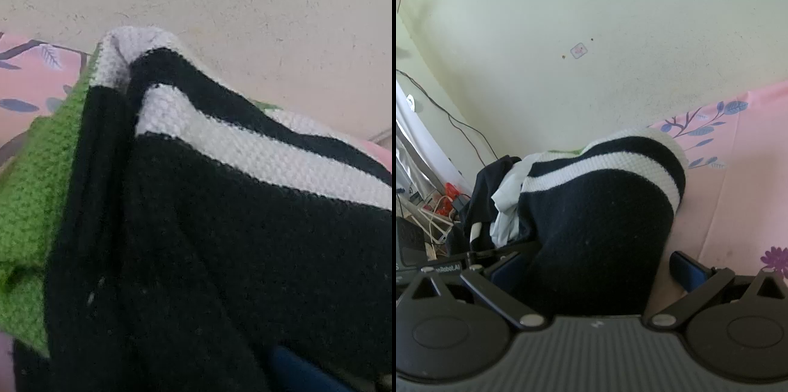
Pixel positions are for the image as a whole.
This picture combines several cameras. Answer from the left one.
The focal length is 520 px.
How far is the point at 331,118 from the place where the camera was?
543 mm

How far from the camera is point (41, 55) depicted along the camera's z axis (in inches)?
16.34

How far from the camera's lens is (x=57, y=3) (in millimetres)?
407

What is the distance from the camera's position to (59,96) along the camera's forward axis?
37.5 cm

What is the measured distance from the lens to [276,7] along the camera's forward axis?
0.46 m

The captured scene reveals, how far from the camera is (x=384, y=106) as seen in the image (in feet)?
1.80

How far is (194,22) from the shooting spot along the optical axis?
1.467 feet

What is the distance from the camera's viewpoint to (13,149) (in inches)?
11.16

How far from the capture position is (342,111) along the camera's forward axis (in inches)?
21.29
